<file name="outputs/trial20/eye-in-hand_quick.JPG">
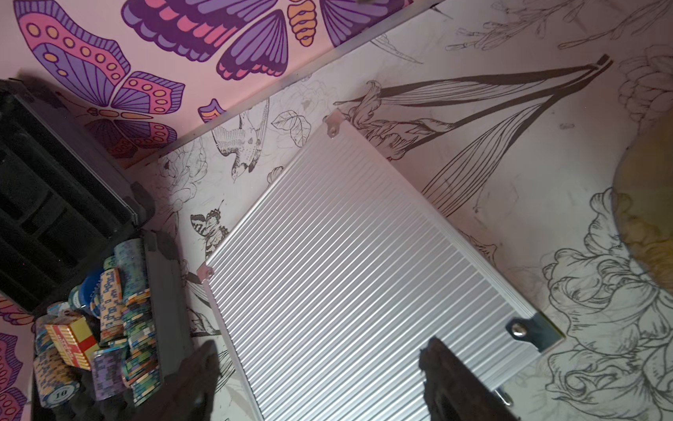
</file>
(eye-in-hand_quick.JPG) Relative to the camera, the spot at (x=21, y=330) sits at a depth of 56 cm.
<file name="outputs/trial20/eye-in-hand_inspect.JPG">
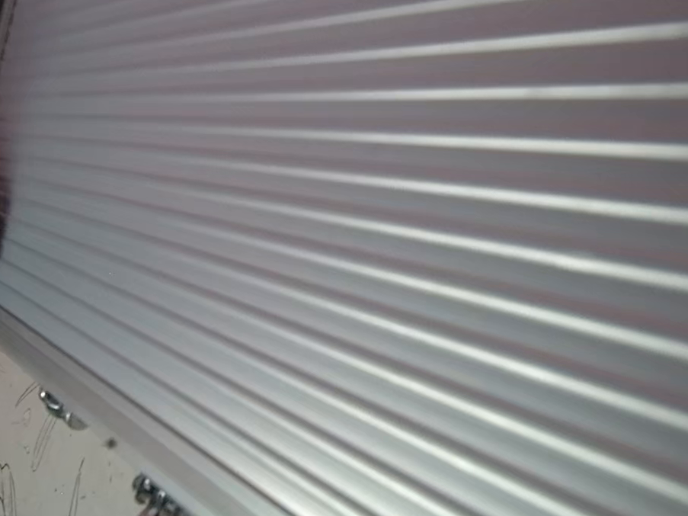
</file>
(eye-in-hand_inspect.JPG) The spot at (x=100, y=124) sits 11 cm from the camera.
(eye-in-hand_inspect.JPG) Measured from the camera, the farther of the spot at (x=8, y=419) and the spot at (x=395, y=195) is the spot at (x=8, y=419).
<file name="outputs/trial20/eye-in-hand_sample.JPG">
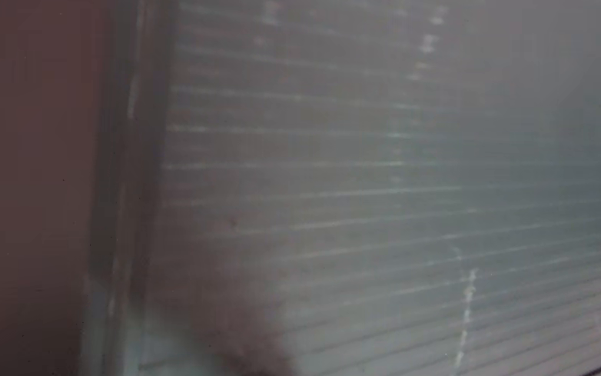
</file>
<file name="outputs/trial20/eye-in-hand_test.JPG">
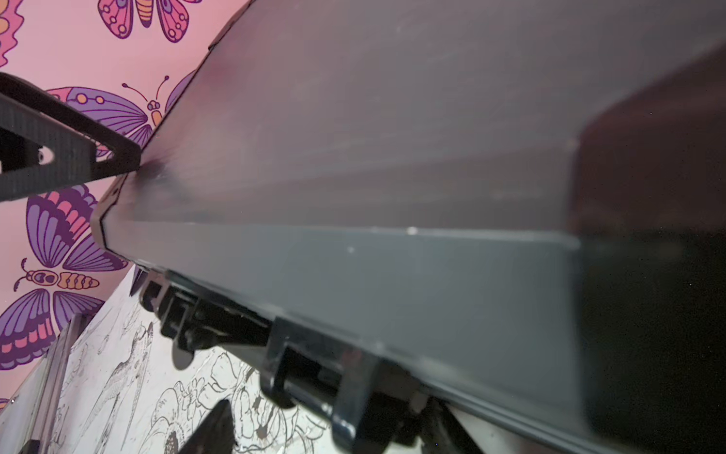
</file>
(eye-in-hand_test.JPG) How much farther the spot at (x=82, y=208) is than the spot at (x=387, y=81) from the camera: 38 cm.
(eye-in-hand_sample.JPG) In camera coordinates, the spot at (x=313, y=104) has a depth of 8 cm.
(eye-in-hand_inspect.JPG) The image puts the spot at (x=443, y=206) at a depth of 7 cm.
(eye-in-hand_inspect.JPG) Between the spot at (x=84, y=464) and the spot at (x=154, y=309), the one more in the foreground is the spot at (x=154, y=309).
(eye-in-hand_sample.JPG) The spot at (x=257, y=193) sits 8 cm from the camera.
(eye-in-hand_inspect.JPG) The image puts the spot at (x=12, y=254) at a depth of 11 cm.
